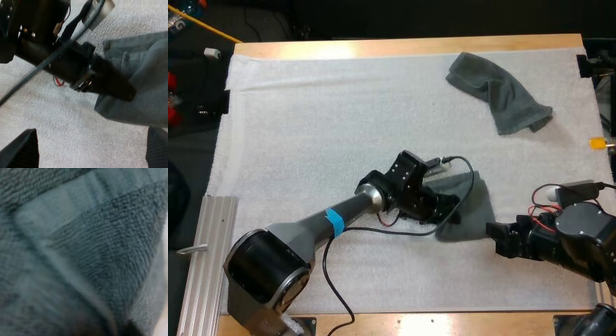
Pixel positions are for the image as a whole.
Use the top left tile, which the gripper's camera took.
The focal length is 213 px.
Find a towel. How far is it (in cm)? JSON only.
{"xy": [154, 87], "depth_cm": 32.6}
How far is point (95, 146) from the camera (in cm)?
38.0
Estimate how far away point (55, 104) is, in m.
0.444
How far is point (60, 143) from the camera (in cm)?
41.6
